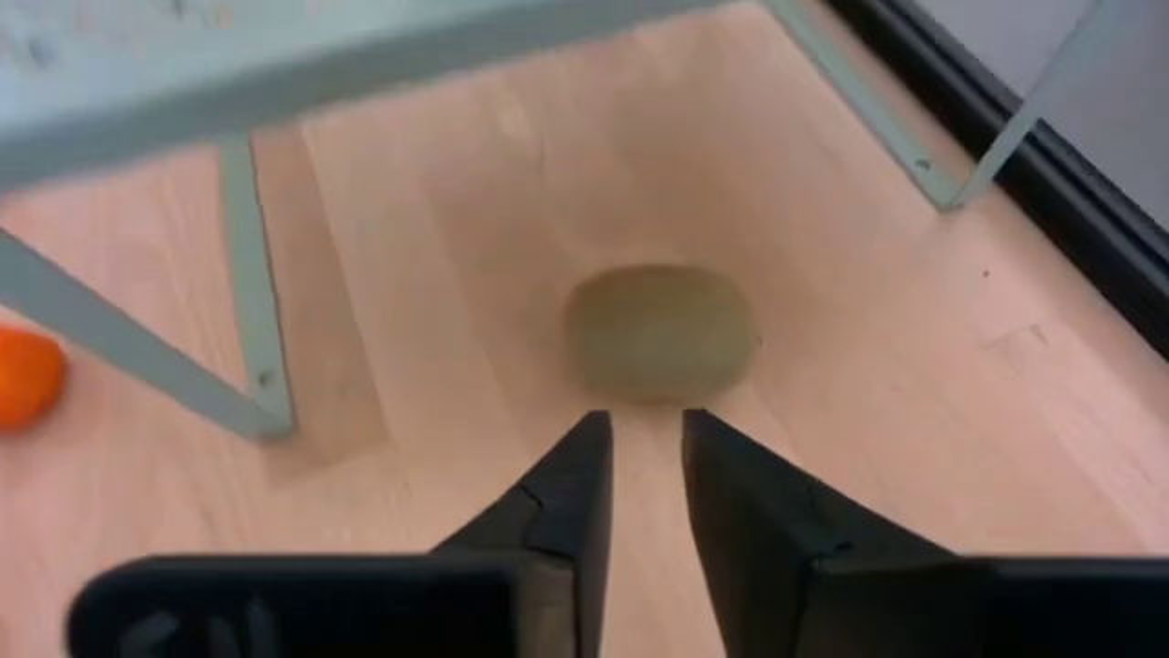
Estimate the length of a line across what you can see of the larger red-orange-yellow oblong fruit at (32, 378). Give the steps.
True span ≈ 3.7 cm
Edges: (32, 333), (32, 423)
Span in the image = 423 - 333 = 90 px
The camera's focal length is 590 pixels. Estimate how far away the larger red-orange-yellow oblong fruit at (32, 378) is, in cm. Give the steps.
Distance = focal length * true span / span in the image = 590 * 3.7 / 90 = 24.3 cm
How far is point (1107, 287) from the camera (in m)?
0.253
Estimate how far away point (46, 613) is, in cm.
20.3
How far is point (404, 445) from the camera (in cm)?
23.0
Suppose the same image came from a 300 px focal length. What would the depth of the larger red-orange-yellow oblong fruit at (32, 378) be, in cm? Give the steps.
Distance = focal length * true span / span in the image = 300 * 3.7 / 90 = 12.3 cm
